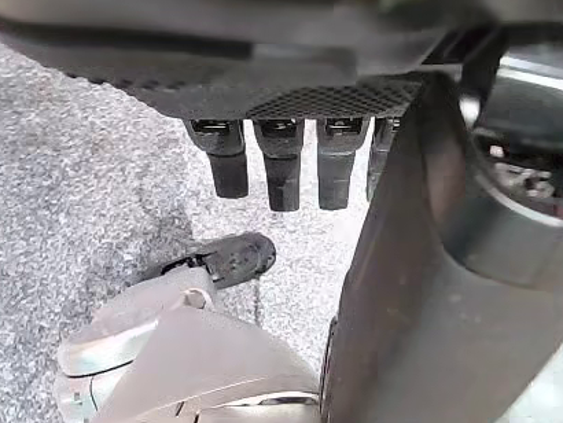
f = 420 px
**Which of the spot at pixel x=165, y=181 and the spot at pixel x=412, y=408 is at the front, depth-wise?**
the spot at pixel x=412, y=408

**farther from camera: the spot at pixel x=96, y=67 or the spot at pixel x=21, y=404?**
the spot at pixel x=21, y=404

**Camera-to-spot at pixel x=441, y=419 range (mm)?**
about 67 mm

